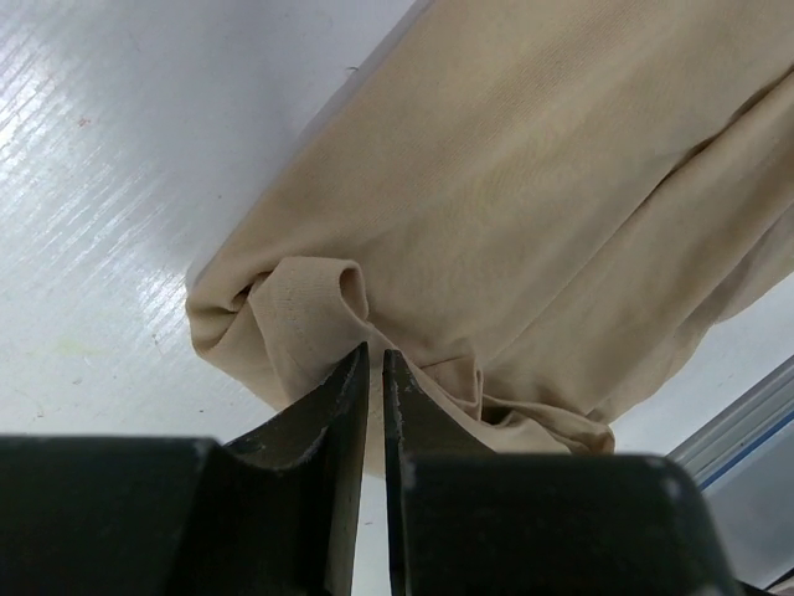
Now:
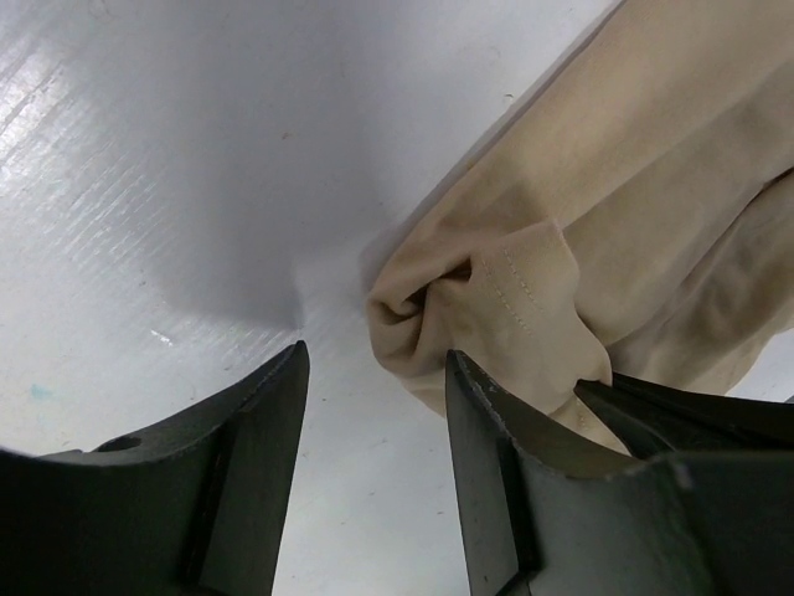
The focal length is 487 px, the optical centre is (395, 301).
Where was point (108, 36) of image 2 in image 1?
out of view
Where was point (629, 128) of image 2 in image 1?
[502, 102]
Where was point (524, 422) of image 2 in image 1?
on the gripper
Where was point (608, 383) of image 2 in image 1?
moved
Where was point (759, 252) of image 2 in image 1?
[684, 235]
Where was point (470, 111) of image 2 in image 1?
[306, 88]
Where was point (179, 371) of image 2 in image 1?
[17, 387]
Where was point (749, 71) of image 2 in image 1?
[635, 35]
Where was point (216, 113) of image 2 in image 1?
out of view
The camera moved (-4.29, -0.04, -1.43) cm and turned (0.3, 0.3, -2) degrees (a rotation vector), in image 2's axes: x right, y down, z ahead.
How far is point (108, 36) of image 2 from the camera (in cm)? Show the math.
Same point in image 1: out of view, so can't triangulate
Depth by eye ≈ 10.2 cm
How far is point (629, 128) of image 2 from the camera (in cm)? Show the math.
Same point in image 1: (502, 102)
Lens distortion: small
Without the rotation = (502, 102) rotated by (-0.3, -0.3, 2) degrees = (506, 109)
Disparity in x = 506 - 629 = -123 px
Pixels from centre = 506 - 395 = 111 px
Depth = (focal length × move right - pixels from centre × move ahead) / disparity = (487 × (-4.29) - 111 × (-1.43)) / (-123) = (-2089.23 - (-158.73)) / (-123) = -1930.5 / (-123) = 15.7 cm
